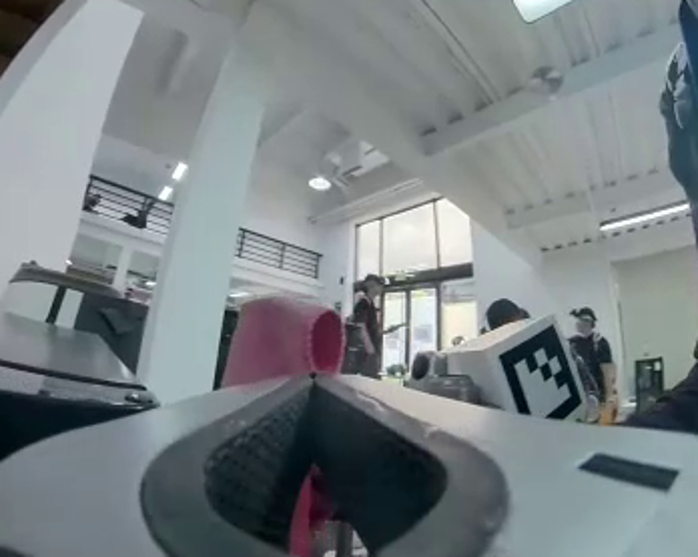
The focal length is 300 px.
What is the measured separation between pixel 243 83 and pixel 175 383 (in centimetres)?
121.0

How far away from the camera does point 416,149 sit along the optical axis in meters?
2.203

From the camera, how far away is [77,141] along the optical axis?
68.86 inches

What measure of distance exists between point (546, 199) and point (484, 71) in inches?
82.92

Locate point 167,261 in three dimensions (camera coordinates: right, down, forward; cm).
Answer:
(-58.4, -4.1, 87.4)

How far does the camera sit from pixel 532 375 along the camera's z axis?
0.509 feet

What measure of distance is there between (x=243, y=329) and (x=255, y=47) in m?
1.538

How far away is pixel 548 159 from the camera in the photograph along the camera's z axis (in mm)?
2436

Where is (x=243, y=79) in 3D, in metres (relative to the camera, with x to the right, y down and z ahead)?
(-0.447, -0.866, 1.083)

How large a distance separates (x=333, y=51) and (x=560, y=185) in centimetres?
270.8

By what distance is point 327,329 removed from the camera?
0.508 feet

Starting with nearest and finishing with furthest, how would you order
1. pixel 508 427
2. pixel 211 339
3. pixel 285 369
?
pixel 508 427 < pixel 285 369 < pixel 211 339

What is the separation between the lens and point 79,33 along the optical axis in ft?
2.729

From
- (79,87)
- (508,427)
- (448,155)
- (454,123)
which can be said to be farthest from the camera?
(448,155)

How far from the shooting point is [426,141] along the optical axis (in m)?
2.245

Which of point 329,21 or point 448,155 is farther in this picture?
point 448,155

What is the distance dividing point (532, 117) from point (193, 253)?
215.5cm

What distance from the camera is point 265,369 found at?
150 mm

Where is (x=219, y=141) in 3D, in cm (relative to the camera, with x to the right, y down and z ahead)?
(-48.3, -51.1, 98.9)

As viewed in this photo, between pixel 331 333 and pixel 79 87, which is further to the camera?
pixel 79 87

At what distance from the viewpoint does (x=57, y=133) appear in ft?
4.006

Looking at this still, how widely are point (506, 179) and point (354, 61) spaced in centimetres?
202.0

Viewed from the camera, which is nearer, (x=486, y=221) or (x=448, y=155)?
(x=448, y=155)
